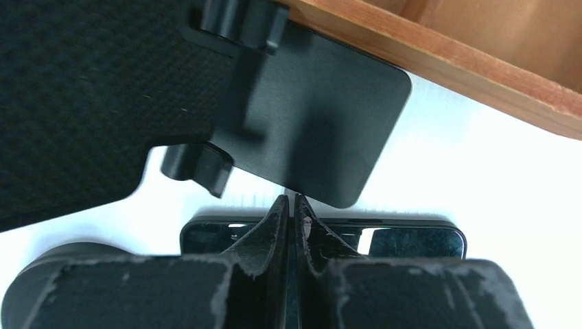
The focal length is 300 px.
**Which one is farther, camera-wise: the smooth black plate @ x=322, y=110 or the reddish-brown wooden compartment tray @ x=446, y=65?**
smooth black plate

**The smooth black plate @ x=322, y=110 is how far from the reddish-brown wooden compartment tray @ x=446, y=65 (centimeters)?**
5.4

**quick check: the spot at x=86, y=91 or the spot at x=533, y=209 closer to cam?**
spot at x=86, y=91

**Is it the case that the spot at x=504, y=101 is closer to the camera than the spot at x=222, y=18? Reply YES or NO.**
NO

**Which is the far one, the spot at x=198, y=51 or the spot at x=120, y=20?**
spot at x=198, y=51

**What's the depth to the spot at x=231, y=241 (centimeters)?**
15.7

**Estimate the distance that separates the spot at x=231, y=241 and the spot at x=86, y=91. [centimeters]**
11.0

